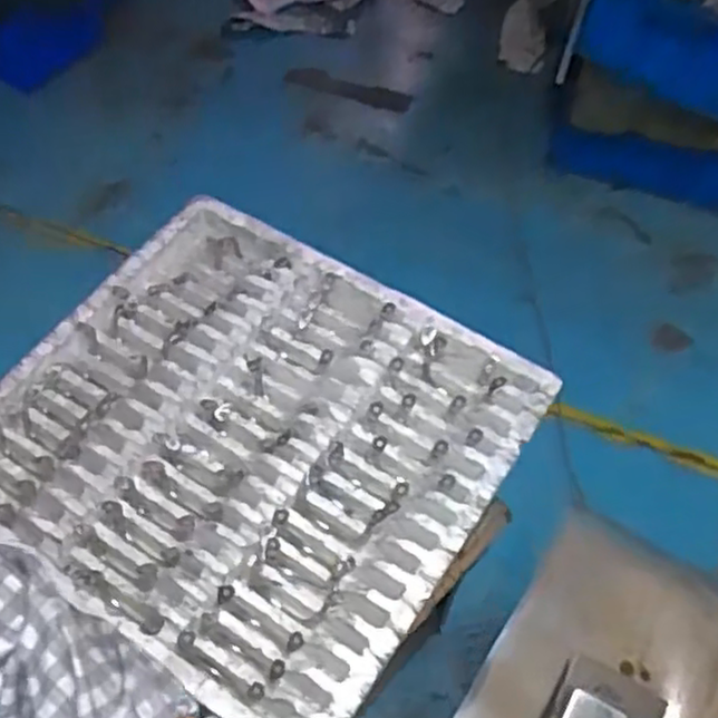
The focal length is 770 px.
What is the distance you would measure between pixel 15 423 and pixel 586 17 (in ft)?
5.033

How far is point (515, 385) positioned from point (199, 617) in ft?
1.532

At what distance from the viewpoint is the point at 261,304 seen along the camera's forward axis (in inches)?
39.14

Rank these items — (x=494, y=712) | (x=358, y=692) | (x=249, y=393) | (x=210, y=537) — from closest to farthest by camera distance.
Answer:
1. (x=494, y=712)
2. (x=358, y=692)
3. (x=210, y=537)
4. (x=249, y=393)

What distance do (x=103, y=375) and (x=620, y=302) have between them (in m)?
1.532

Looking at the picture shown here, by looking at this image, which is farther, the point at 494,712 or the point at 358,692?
the point at 358,692

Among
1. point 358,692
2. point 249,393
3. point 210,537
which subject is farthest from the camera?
point 249,393

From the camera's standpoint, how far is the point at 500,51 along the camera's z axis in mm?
2463

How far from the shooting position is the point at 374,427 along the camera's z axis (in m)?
0.935

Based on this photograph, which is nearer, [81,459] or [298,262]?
[81,459]

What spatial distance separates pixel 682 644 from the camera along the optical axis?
548mm

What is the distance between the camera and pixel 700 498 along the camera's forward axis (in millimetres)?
1572

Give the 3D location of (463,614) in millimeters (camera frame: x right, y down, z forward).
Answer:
(174, 442, 1318)

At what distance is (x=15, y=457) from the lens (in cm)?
85.2

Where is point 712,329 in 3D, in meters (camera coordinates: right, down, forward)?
(0.841, -0.052, 2.067)

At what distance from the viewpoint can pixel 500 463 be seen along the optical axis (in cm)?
89.7

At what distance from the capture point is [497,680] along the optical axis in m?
0.522

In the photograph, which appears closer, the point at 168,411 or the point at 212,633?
the point at 212,633

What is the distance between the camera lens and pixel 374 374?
0.952 m

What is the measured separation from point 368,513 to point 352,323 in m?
0.263

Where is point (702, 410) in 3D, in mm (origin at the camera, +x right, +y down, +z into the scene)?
(823, 145, 2047)

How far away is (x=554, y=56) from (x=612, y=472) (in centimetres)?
141.5

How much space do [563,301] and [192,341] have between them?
1.409 m
